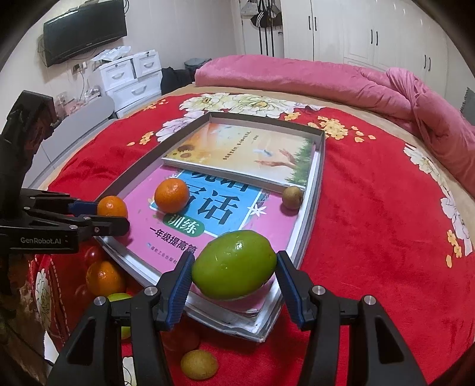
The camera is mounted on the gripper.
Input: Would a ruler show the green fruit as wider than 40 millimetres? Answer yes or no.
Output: yes
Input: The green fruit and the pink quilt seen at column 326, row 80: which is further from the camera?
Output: the pink quilt
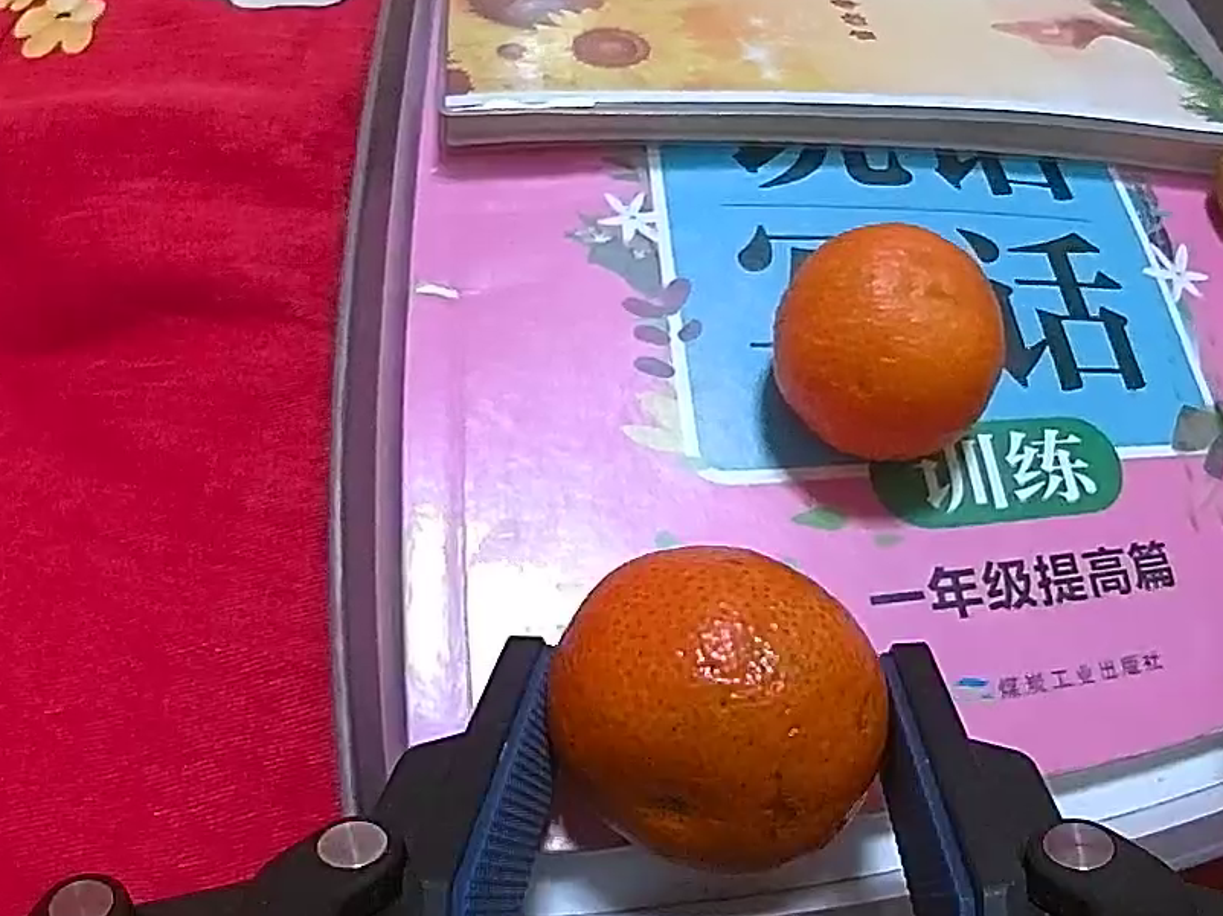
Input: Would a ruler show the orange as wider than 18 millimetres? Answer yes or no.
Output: yes
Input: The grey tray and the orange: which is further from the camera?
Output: the grey tray
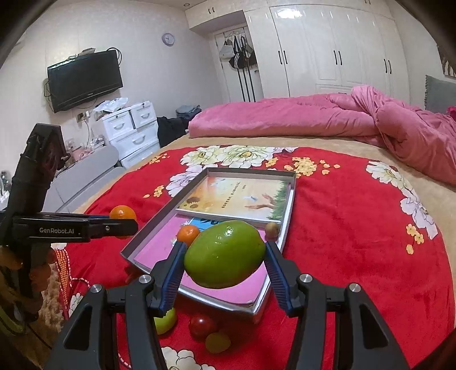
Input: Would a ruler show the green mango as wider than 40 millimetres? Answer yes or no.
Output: yes
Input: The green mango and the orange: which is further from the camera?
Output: the orange
